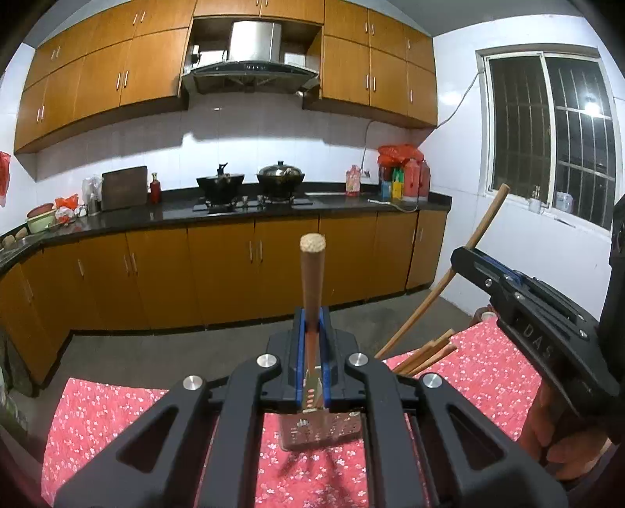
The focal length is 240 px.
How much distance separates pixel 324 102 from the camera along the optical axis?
4.632 ft

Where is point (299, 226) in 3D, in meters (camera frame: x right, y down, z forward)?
(-0.071, -0.159, 1.347)

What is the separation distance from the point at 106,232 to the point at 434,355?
1464 millimetres

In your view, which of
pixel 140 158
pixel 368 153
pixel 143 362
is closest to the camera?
pixel 143 362

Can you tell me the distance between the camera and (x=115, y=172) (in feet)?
4.05

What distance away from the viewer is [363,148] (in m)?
1.88

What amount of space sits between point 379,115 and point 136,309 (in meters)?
2.22

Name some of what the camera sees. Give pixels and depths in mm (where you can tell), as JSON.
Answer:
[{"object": "black counter", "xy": [234, 212], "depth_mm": 1206}, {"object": "cutting board", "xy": [124, 187], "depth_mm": 1292}, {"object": "metal slotted spatula", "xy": [311, 274]}, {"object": "chopsticks", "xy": [430, 354], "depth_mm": 198}, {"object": "red floral tablecloth", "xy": [116, 414]}]

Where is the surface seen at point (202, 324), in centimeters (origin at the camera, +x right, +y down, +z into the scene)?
(-68.5, 43.2, 135.1)

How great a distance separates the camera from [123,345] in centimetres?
109.8

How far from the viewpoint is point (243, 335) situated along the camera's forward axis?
139.0 cm

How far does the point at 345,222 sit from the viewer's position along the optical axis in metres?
1.44

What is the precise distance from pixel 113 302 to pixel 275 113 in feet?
5.62

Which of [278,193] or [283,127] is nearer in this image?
[278,193]

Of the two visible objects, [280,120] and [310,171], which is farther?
[310,171]

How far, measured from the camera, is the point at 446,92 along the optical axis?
144.5cm

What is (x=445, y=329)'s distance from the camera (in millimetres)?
1441

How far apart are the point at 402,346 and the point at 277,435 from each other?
3.984ft
